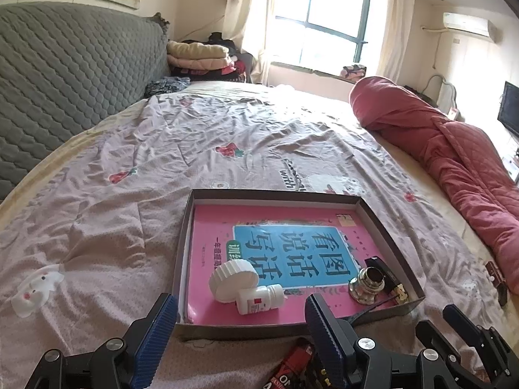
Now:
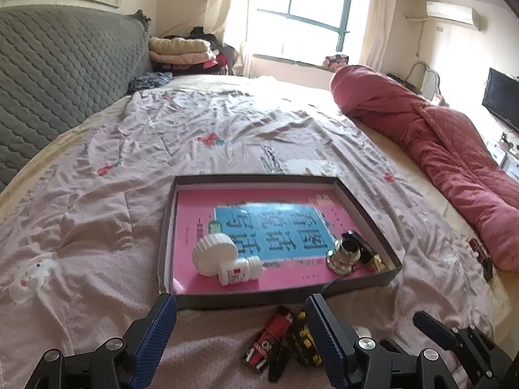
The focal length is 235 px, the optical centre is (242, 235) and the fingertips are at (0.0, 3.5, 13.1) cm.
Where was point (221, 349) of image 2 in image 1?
[238, 384]
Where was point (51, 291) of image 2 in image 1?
[56, 308]
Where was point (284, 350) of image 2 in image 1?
[303, 387]
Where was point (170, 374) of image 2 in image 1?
out of view
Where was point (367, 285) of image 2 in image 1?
[389, 315]
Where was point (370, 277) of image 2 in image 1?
[393, 308]
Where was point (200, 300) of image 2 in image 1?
[217, 331]
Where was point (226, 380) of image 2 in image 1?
out of view
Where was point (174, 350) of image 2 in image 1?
[188, 384]
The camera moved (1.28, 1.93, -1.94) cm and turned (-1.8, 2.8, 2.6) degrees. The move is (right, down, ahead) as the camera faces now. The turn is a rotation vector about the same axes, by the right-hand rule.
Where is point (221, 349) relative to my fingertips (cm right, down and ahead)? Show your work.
Same point in image 1: (238, 384)
Lens distortion: too large to triangulate
Depth ~ 19.8 cm
Right of the camera ~ -2.0 cm
Down from the camera ~ 10.5 cm
Offset = (right, down, depth) - fingertips = (-2.0, 10.5, 19.8) - (0.0, 3.5, 13.1) = (-2.0, 7.0, 6.7) cm
Between the fingers? no
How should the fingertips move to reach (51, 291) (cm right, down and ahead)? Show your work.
Same point in image 1: (56, 308)
Lens distortion: too large to triangulate
Depth ~ 20.7 cm
Right of the camera ~ -23.2 cm
Down from the camera ~ 6.7 cm
Offset = (right, down, depth) - fingertips = (-23.2, 6.7, 20.7) - (0.0, 3.5, 13.1) = (-23.2, 3.2, 7.6) cm
Between the fingers? no
